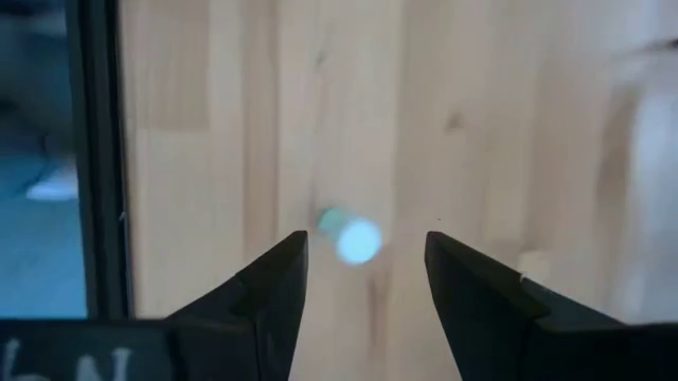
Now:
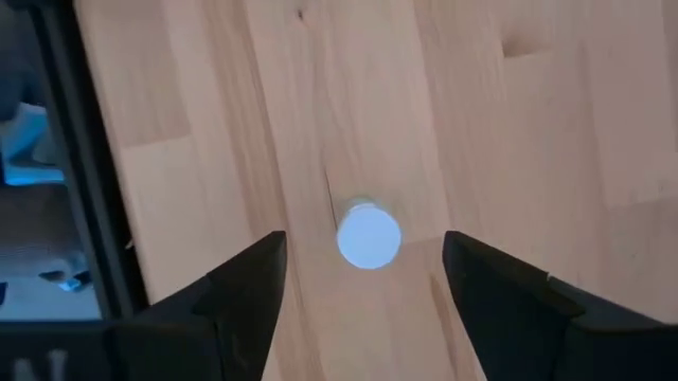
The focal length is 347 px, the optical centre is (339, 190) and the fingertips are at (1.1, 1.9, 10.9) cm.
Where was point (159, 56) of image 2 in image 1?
[195, 55]
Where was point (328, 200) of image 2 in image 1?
[311, 205]
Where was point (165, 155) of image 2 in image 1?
[182, 143]
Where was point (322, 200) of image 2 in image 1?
[307, 204]
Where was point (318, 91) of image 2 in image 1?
[320, 121]
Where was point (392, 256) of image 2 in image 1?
[373, 258]
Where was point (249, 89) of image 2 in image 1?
[268, 106]
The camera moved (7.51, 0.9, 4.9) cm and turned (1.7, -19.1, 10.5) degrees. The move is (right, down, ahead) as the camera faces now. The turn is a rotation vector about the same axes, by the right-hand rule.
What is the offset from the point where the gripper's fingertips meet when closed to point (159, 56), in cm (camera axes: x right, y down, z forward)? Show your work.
Same point in image 1: (195, 55)
Lens distortion: small
Without the rotation = (195, 55) rotated by (-1.7, 19.1, -10.5) degrees = (300, 93)
Shift in x = 300 - 159 = 141 px
Pixels from centre = 300 - 339 = -39 px
Depth = (focal length * move right - pixels from centre * move ahead) / shift = (347 * 7.51 - (-39) * 4.9) / 141 = (2605.97 - (-191.1)) / 141 = 2797.07 / 141 = 19.8 cm
Right of the camera = (x - centre x) * depth / focal length = (159 - 339) * 19.8 / 347 = -10.3 cm
Down from the camera = (y - centre y) * depth / focal length = (56 - 190) * 19.8 / 347 = -7.6 cm
Offset = (right, down, depth) - fingertips = (-10.3, -7.6, 19.8) - (1.1, 1.9, 10.9) = (-11.4, -9.5, 8.9) cm
Is that point where the fingertips would close? no
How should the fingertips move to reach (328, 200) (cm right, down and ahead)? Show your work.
Same point in image 1: (311, 205)
Lens distortion: small
Without the rotation = (311, 205) rotated by (-1.7, 19.1, -10.5) degrees = (432, 210)
Shift in x = 432 - 328 = 104 px
Pixels from centre = 432 - 339 = 93 px
Depth = (focal length * move right - pixels from centre * move ahead) / shift = (347 * 7.51 - 93 * 4.9) / 104 = (2605.97 - 455.7) / 104 = 2150.27 / 104 = 20.7 cm
Right of the camera = (x - centre x) * depth / focal length = (328 - 339) * 20.7 / 347 = -0.7 cm
Down from the camera = (y - centre y) * depth / focal length = (200 - 190) * 20.7 / 347 = 0.6 cm
Offset = (right, down, depth) - fingertips = (-0.7, 0.6, 20.7) - (1.1, 1.9, 10.9) = (-1.8, -1.3, 9.8) cm
Is that point where the fingertips would close? no
